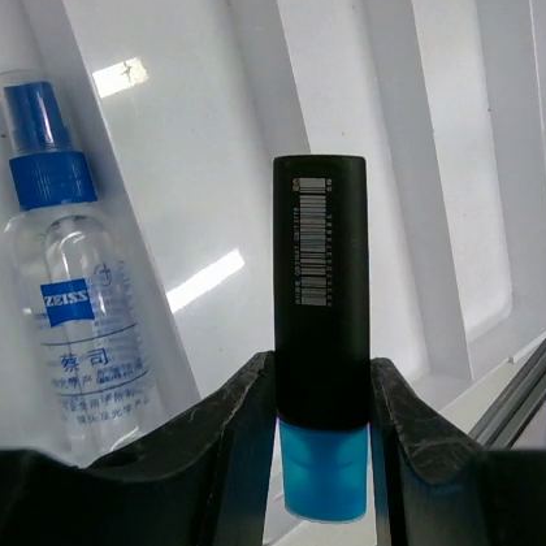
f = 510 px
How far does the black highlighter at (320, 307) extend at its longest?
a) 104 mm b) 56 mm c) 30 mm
a) 104 mm
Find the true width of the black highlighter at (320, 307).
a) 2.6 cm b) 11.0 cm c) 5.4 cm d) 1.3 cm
a) 2.6 cm
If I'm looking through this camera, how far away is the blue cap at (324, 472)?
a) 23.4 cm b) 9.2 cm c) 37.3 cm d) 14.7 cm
d) 14.7 cm
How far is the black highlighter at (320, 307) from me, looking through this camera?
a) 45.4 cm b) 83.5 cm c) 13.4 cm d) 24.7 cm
c) 13.4 cm
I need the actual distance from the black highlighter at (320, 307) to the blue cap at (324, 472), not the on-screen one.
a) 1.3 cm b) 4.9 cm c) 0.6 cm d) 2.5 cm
b) 4.9 cm
